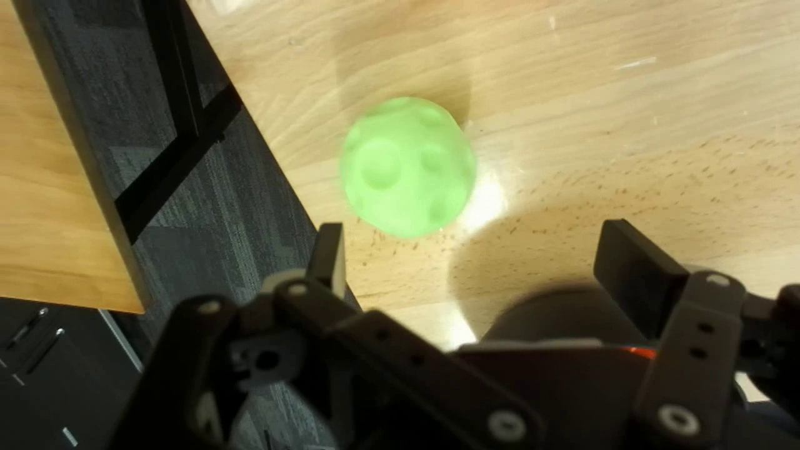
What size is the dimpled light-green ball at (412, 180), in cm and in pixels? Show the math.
Physical span ≈ 6.4 cm
Edge pixels: (376, 107), (438, 230)
Span in the image = √((438 − 376)² + (230 − 107)²) = 138 px
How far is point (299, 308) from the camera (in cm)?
10.7
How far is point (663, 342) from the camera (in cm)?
8.7
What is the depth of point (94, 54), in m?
1.072
